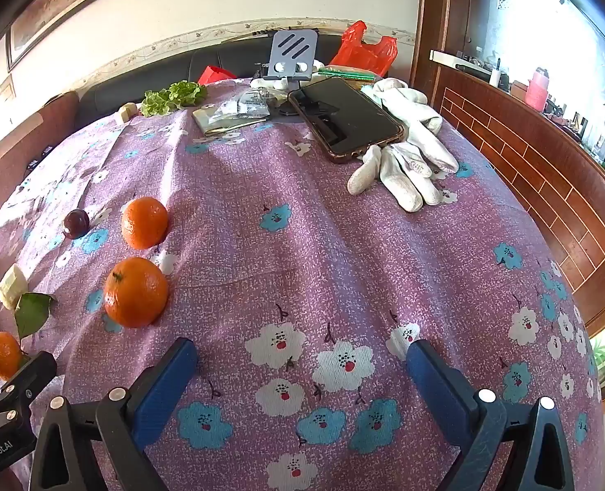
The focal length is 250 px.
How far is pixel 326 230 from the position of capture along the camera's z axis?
146 millimetres

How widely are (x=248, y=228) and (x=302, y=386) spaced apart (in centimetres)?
10.1

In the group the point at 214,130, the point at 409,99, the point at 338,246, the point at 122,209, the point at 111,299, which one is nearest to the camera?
the point at 111,299

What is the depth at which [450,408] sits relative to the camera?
0.060 meters

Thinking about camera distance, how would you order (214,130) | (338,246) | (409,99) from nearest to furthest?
(338,246) < (409,99) < (214,130)

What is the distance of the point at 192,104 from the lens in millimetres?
351

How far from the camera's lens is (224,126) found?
0.266 metres

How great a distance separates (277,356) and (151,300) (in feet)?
0.218

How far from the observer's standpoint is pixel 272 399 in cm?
9.1

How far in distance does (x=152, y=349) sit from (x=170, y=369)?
3.8cm

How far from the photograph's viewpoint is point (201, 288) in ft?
0.414

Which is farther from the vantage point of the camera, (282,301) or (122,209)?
(122,209)

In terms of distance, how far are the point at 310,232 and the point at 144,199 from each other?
10.9 centimetres

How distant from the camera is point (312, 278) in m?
0.129

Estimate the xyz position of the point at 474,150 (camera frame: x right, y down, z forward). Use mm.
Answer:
(209, -122, 240)

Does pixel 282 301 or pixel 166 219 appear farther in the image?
pixel 166 219

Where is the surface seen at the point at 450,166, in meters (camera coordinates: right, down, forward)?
(0.128, -0.072, 0.185)

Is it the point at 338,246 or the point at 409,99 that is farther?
the point at 409,99

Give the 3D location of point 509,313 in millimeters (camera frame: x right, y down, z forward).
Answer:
(119, 35, 105)

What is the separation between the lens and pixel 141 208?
0.134m

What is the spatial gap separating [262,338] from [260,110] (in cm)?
24.5

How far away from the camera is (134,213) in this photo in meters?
0.132

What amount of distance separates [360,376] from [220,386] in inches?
2.44
